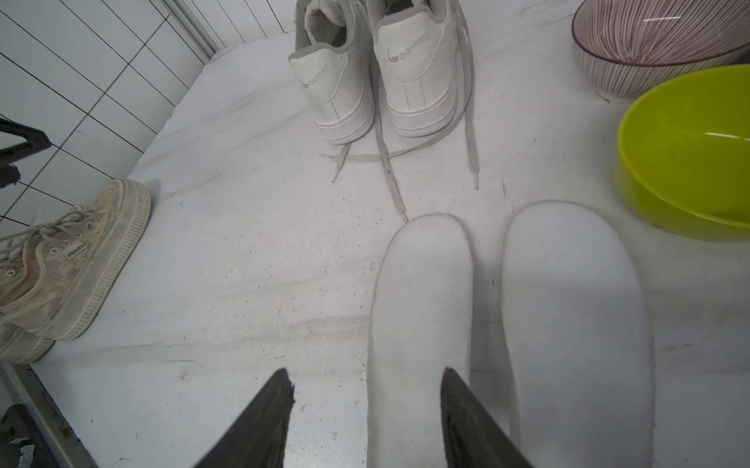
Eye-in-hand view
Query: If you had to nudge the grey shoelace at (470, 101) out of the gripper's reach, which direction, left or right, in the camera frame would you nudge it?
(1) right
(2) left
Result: 1
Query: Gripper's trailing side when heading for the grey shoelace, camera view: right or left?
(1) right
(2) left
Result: 2
